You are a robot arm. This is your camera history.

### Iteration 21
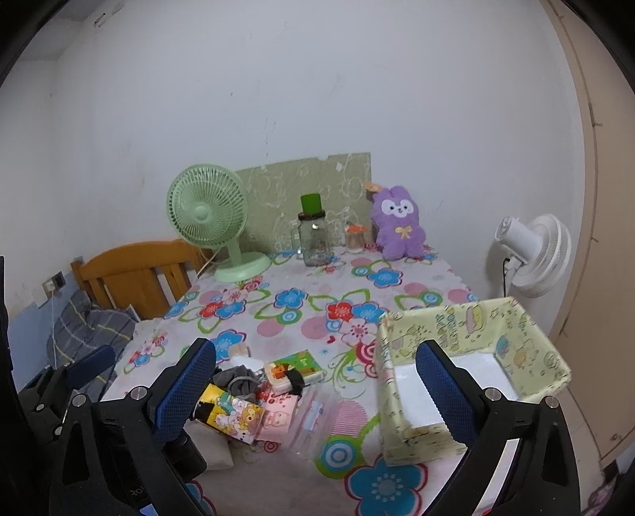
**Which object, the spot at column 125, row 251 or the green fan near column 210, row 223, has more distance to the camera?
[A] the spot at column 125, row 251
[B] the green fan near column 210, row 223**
A

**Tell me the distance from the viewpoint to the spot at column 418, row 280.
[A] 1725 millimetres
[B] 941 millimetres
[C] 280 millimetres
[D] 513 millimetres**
D

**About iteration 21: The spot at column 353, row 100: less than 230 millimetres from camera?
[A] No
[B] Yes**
A


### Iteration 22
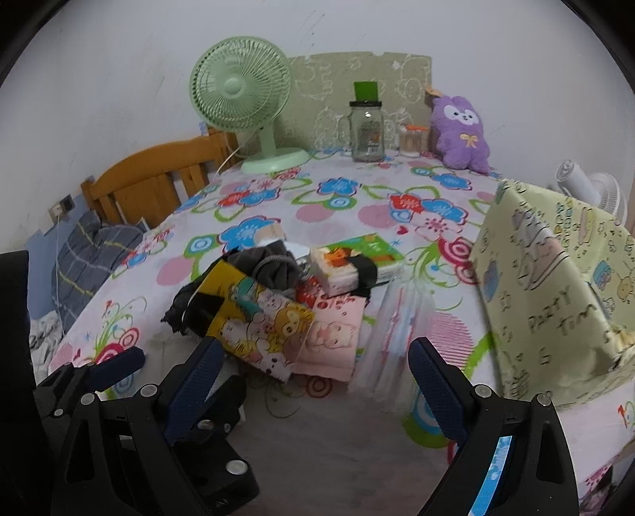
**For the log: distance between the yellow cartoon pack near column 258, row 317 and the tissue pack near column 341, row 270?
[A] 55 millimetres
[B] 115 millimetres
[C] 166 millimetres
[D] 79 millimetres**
D

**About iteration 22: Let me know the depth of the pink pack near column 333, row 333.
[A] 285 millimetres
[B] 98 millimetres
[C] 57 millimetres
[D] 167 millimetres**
D

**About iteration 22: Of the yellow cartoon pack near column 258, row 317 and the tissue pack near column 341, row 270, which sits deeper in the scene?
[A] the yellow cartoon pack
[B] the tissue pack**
B

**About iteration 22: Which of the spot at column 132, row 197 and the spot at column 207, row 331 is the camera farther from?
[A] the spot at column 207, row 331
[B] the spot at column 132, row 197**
B

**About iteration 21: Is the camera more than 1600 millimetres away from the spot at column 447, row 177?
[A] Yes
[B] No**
B

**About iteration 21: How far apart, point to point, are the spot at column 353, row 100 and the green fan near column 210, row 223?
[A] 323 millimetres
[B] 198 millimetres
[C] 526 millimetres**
C

